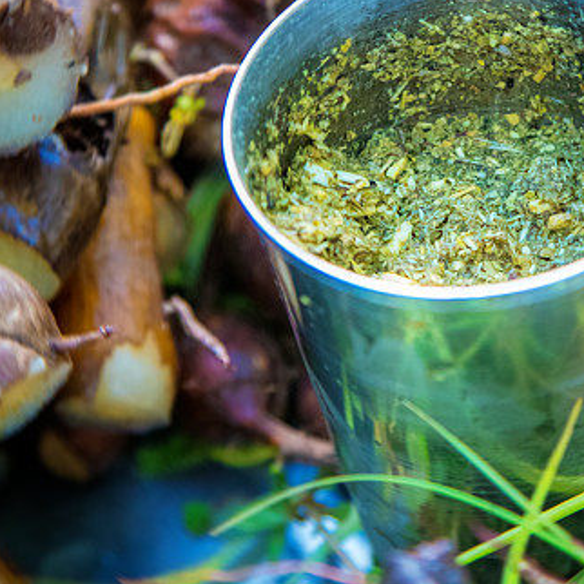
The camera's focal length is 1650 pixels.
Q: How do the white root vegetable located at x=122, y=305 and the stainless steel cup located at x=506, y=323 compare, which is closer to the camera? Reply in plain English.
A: The stainless steel cup is closer.
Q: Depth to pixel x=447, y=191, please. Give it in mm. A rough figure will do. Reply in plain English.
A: Around 298 millimeters.
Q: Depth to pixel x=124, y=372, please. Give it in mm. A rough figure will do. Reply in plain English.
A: Around 325 millimeters.
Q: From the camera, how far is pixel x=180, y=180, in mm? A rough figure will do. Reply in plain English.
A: 364 millimeters from the camera.
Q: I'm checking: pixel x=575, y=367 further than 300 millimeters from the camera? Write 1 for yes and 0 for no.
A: 0
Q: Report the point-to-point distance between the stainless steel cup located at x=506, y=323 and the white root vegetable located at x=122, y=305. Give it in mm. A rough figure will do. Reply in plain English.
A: Somewhere around 112 millimeters.
